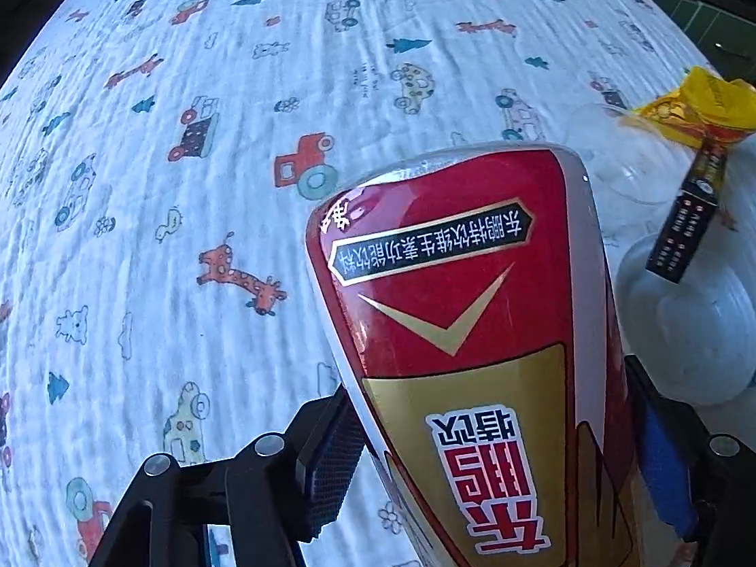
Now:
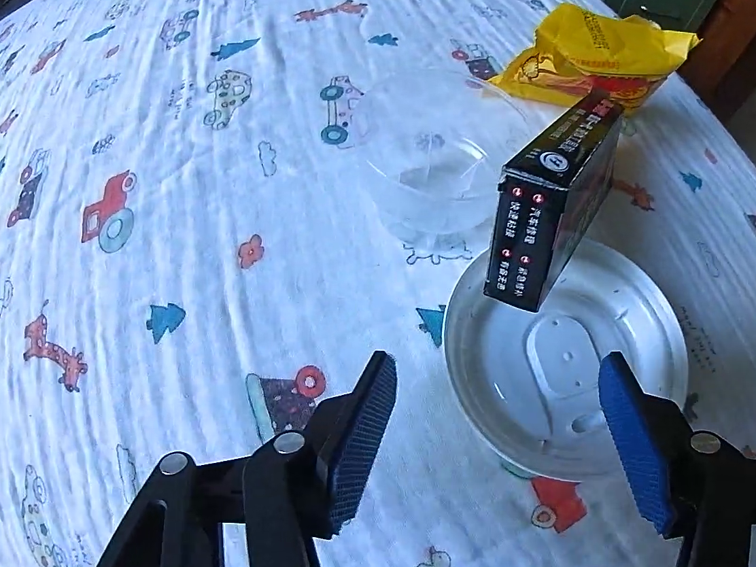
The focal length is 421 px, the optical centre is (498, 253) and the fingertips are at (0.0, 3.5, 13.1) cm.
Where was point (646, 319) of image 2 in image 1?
[732, 307]
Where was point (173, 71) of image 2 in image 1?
[350, 53]
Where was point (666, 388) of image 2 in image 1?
[741, 359]
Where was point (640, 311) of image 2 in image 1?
[728, 301]
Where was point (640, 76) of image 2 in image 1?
[741, 129]
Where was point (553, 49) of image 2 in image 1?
[686, 101]
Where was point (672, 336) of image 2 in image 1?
[749, 322]
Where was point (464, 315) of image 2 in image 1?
[624, 283]
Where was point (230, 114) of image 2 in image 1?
[420, 103]
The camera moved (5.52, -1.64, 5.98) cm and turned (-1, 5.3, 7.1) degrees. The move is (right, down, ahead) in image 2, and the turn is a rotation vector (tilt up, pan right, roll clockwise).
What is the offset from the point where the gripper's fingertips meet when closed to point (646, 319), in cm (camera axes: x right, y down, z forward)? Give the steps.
Match in image 1: (732, 307)
Lens distortion: significant, but it mostly cancels in the depth
Without the rotation = (732, 307) rotated by (1, -5.3, -7.1) degrees = (687, 272)
Shift in y = 272 - 319 = -47 px
Pixels from centre = 272 - 253 = 19 px
Depth = (focal length · move down - pixels from centre · move ahead) / shift = (421 · (-1.64) - 19 · 5.98) / (-47) = (-690.44 - 113.62) / (-47) = -804.06 / (-47) = 17.1 cm
Right of the camera ≈ 6.3 cm
Down from the camera ≈ 2.8 cm
From the fingertips = (right, down, depth) - fingertips = (6.3, 2.8, 17.1) - (0.0, 3.5, 13.1) = (6.3, -0.7, 4.0) cm
Is that point where the fingertips would close? no
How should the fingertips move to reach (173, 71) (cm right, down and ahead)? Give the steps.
Match in image 1: (350, 53)
Lens distortion: too large to triangulate
Depth by eye ≈ 17.7 cm
Right of the camera ≈ -19.4 cm
Down from the camera ≈ -10.9 cm
From the fingertips = (right, down, depth) - fingertips = (-19.4, -10.9, 17.7) - (0.0, 3.5, 13.1) = (-19.4, -14.4, 4.6) cm
Is that point where the fingertips would close? no
